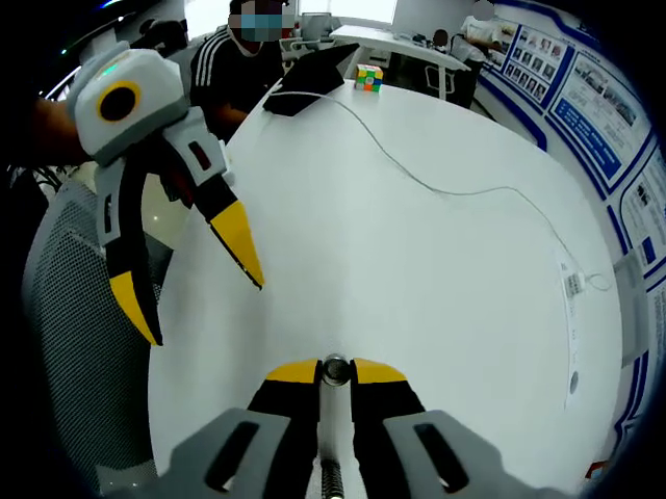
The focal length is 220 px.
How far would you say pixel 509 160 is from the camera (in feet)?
1.12

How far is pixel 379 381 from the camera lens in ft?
0.26

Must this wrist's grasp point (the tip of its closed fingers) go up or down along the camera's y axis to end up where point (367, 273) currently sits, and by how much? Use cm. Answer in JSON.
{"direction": "up", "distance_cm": 4.6}

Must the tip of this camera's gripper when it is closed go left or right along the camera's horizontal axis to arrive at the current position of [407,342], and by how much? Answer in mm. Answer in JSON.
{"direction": "right", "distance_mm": 58}

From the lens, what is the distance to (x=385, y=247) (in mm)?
217

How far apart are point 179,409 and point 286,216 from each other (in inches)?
9.13

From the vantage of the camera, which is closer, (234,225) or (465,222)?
(234,225)

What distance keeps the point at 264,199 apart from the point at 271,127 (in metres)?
0.16

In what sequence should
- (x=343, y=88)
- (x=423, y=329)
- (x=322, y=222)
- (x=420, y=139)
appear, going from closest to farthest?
(x=423, y=329)
(x=322, y=222)
(x=420, y=139)
(x=343, y=88)

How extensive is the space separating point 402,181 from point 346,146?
3.82 inches

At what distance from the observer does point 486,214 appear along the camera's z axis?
25.4 cm

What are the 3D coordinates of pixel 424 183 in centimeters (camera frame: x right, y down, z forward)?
(11.5, -9.8, 26.5)

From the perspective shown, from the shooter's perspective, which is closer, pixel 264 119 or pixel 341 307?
pixel 341 307

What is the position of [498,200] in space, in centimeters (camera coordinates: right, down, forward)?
(25.8, -9.1, 27.3)

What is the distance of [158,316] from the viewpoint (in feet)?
0.54

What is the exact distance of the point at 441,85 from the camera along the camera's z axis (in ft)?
4.11

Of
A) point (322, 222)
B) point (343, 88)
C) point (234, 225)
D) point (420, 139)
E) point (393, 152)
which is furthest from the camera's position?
point (343, 88)

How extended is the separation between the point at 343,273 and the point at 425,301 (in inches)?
3.26

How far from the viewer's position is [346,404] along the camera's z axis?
152 millimetres

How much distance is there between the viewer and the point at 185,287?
0.600ft

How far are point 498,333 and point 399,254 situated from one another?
14.9 centimetres

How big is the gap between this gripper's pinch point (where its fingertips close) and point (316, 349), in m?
0.05

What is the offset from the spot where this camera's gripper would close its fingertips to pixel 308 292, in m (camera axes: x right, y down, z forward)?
(-0.029, -0.030, 0.067)

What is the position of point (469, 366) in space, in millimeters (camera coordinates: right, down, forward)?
(131, 108, 168)

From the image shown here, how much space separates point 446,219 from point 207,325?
28.4cm

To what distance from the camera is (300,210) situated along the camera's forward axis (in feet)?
0.75

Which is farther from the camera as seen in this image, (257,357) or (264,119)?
(264,119)
